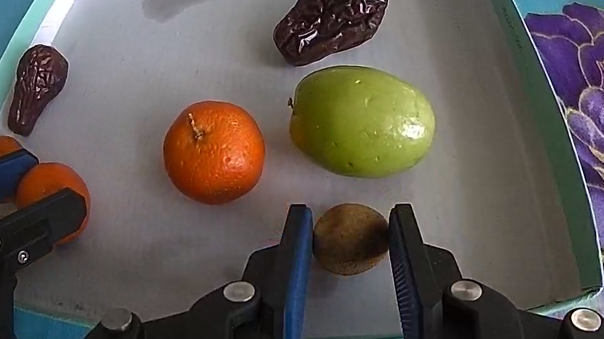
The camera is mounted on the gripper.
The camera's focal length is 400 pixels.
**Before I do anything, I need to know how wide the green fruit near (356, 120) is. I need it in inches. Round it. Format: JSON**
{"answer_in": 2}

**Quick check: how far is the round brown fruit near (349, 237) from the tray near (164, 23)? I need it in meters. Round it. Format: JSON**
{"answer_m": 0.17}

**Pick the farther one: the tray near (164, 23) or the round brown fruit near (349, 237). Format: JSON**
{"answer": "tray"}

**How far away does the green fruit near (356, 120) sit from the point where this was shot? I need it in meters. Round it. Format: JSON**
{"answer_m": 0.13}

